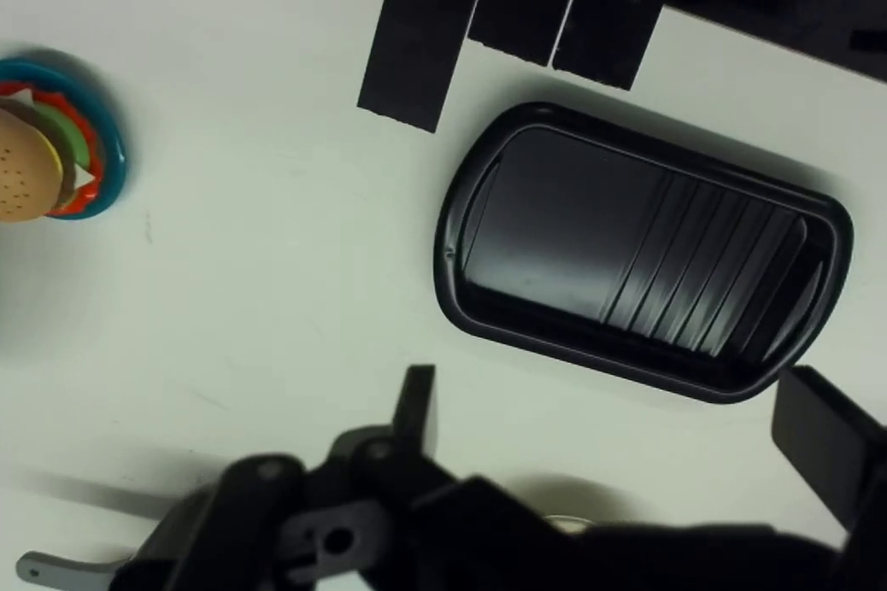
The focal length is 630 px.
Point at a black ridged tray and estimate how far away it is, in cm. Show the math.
Location: (638, 256)
Edges: (445, 196), (825, 323)
Size in pixels = √((825 - 445)² + (323 - 196)²) = 401 px
Real size ≈ 26.0 cm
Depth = focal length · real size / size in pixels = 630 · 26.0 / 401 = 40.8 cm
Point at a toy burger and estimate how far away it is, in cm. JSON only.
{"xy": [7, 161], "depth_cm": 34.8}
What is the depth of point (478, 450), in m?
0.492
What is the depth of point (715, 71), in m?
0.376
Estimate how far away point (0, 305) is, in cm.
45.1
